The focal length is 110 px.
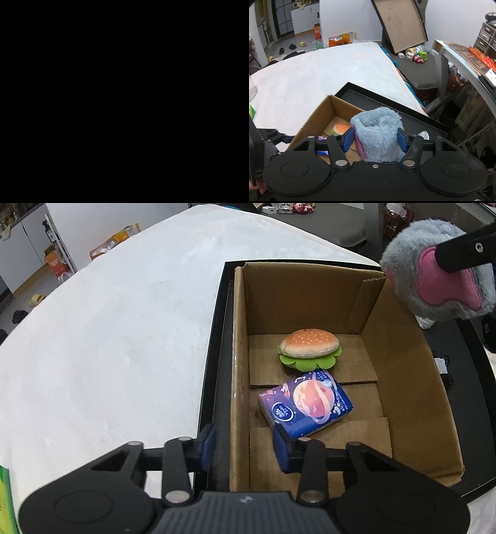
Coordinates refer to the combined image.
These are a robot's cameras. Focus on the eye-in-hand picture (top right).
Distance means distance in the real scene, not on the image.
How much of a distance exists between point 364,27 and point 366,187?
5.513ft

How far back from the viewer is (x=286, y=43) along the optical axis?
1619 millimetres

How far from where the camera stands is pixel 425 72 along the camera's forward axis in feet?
1.977

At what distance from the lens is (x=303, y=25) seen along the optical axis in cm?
170.8

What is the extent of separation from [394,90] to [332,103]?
239 millimetres

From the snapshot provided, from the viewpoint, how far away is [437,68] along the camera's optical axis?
1.275ft

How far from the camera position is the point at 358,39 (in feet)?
4.723

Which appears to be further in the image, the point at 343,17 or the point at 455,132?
the point at 343,17

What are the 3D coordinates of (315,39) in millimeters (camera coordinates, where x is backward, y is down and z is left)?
(-1642, -1133, 1089)

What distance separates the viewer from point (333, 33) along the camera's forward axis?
4.090 ft

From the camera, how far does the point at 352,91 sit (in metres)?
0.414

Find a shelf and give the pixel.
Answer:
(482, 38)

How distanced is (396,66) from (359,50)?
0.764ft

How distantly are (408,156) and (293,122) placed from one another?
1.272 ft

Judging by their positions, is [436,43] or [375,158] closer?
[375,158]

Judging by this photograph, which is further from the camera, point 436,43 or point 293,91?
point 293,91

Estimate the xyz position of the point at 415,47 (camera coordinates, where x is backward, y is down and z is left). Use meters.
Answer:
(-0.695, -0.381, -0.273)

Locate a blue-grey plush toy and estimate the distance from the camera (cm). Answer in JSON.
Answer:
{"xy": [378, 133], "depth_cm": 12.0}

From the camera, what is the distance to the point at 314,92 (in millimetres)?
399
